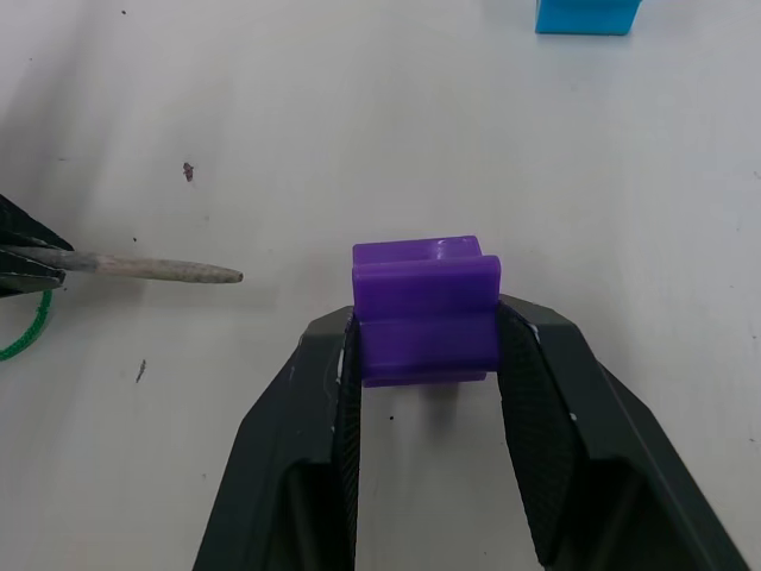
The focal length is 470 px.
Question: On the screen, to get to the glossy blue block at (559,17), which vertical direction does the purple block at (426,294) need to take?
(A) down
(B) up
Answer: (B)

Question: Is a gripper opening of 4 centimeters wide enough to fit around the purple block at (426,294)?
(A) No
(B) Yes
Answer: (B)

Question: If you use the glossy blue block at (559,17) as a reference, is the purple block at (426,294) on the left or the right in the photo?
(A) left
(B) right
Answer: (A)

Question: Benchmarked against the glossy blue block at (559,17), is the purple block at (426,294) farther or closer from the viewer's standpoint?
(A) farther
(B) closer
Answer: (B)

